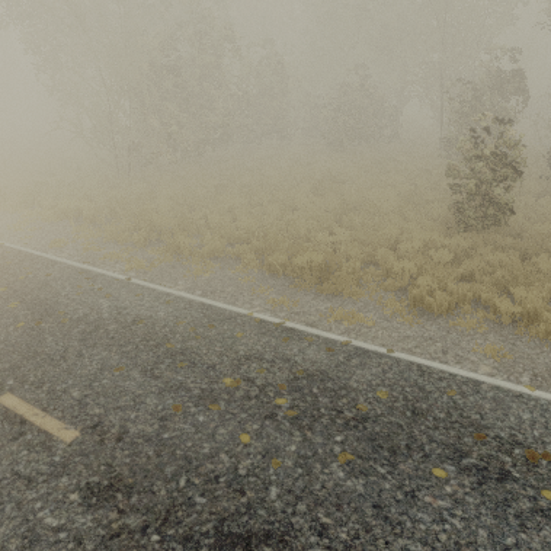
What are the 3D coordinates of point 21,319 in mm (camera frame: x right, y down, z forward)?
(-4427, 709, 8299)

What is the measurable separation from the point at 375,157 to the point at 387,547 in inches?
809

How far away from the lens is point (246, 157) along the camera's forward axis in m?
23.8

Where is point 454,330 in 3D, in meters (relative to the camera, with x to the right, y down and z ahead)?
(3.05, 0.89, 8.04)

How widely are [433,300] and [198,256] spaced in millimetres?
5731

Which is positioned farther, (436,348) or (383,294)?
(383,294)

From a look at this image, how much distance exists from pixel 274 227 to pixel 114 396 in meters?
7.74

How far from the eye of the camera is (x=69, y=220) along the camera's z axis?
1479cm

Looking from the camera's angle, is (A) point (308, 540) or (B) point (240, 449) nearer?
(A) point (308, 540)

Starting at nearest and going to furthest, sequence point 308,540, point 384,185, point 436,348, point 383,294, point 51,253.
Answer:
point 308,540
point 436,348
point 383,294
point 51,253
point 384,185

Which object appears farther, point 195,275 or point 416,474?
point 195,275

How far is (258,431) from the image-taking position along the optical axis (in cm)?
564

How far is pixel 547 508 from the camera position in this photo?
4616 millimetres

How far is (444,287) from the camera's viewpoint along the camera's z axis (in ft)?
30.3

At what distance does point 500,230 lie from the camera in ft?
38.2

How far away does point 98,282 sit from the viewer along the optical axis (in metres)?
9.82

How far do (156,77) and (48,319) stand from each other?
15129mm

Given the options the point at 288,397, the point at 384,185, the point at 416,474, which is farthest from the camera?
the point at 384,185

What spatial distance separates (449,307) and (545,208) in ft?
25.2

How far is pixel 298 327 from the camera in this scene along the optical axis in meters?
7.97

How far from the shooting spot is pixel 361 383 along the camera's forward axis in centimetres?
647
